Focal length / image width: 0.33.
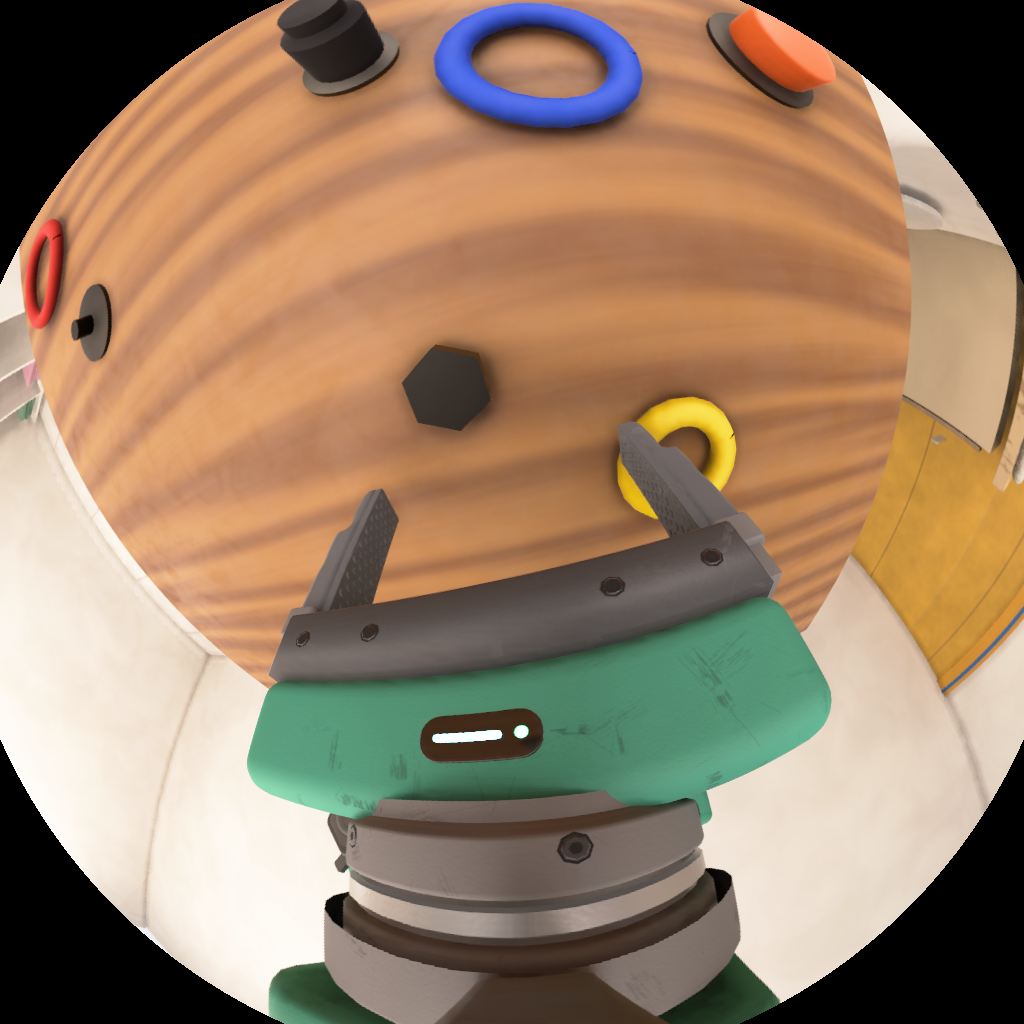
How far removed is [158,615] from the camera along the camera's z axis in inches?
57.49

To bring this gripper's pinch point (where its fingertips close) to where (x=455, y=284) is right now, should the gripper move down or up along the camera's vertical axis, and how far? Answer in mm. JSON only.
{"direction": "up", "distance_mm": 80}

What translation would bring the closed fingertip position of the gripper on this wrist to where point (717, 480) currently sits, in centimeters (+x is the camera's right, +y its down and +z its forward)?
(12.4, -0.1, 1.8)

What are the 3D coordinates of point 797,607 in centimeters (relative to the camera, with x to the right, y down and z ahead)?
(35.6, 11.9, 30.4)

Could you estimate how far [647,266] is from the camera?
117 millimetres

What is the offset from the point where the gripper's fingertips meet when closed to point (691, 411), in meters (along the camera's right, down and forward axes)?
(0.093, -0.032, -0.007)

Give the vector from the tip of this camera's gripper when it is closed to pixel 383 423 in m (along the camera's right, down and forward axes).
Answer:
(-0.059, -0.027, 0.005)

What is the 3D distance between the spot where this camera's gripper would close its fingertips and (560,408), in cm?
4.4

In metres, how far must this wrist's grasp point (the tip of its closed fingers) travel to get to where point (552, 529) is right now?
0.065

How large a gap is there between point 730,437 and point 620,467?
6.6 centimetres

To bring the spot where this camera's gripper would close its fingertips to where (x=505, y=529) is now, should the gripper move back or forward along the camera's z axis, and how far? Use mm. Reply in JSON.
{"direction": "forward", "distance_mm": 49}

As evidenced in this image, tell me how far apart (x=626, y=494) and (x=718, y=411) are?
0.224 feet

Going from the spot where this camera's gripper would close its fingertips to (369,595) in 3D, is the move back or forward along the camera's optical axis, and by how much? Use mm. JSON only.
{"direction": "back", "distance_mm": 33}

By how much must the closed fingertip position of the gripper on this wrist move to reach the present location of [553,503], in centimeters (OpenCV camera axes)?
(2.9, 1.3, 4.0)

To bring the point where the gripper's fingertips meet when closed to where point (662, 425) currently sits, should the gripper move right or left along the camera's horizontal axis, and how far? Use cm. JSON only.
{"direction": "right", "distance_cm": 7.8}

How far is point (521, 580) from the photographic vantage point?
0.066 metres

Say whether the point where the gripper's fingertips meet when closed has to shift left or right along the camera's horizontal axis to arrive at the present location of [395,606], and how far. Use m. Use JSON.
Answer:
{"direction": "left", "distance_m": 0.020}

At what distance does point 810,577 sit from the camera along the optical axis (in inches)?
10.58

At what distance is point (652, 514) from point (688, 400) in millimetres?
68

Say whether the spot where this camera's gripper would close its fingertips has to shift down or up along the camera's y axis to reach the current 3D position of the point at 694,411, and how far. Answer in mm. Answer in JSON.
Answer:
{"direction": "up", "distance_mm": 32}
